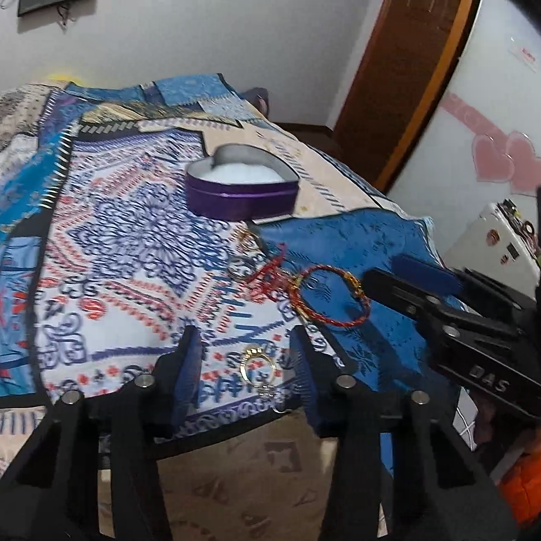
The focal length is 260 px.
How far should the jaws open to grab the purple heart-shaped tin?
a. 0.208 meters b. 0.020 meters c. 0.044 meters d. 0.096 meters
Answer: d
